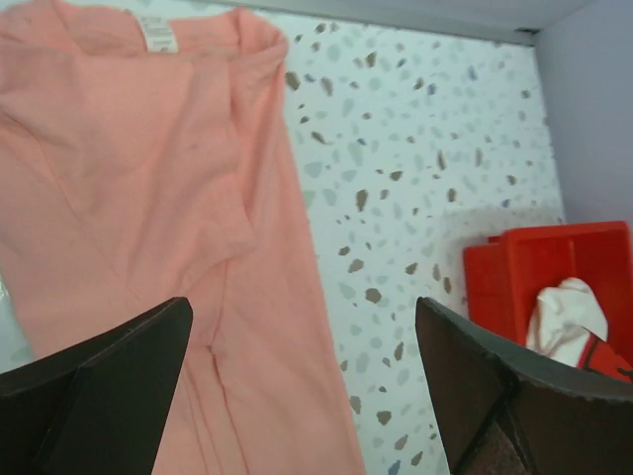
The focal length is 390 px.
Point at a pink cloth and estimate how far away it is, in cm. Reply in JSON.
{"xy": [150, 185], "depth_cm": 30.5}
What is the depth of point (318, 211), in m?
0.382
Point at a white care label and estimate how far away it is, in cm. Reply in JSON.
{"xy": [159, 35], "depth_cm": 31.7}
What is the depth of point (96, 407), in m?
0.085
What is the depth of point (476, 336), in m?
0.100
